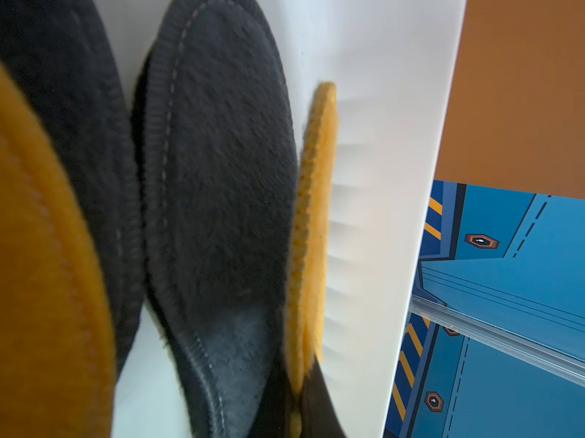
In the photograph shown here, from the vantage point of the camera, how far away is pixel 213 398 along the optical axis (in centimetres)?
10.2

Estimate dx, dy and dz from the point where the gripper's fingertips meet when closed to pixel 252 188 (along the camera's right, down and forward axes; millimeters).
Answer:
(-18, -61, 2)

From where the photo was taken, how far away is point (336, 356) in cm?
17.5

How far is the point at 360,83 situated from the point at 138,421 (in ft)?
0.568

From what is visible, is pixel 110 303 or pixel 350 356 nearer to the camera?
pixel 110 303

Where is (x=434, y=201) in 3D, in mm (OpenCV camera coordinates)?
(212, -25, 362)

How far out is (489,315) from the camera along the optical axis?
2.045 feet

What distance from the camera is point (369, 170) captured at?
5.33 inches

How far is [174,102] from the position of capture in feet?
0.224

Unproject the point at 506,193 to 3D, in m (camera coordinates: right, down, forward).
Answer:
(0.254, -0.028, 0.286)

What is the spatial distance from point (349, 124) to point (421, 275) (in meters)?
0.600

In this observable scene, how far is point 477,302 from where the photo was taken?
0.591 meters

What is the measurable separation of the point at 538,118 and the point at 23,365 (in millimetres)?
323

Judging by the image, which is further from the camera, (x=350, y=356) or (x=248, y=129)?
(x=350, y=356)

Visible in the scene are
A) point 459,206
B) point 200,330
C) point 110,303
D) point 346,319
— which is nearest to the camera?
point 110,303

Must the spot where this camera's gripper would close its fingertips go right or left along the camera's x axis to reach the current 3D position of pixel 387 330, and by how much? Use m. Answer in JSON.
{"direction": "right", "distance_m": 0.057}

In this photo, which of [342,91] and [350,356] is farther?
[350,356]

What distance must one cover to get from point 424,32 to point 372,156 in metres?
0.054

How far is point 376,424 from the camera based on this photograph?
168mm

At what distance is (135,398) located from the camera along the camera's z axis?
96 mm

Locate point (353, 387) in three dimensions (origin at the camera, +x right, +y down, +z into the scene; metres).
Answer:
(0.043, 0.110, 0.173)

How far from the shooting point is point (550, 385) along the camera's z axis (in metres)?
0.590

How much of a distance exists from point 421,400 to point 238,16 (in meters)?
0.886

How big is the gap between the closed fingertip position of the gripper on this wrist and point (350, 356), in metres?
0.091

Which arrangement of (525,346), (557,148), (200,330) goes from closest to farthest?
(200,330), (557,148), (525,346)

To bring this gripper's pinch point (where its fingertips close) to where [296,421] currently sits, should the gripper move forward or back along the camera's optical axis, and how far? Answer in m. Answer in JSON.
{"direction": "back", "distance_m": 0.034}

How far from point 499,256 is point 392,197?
1.282 feet
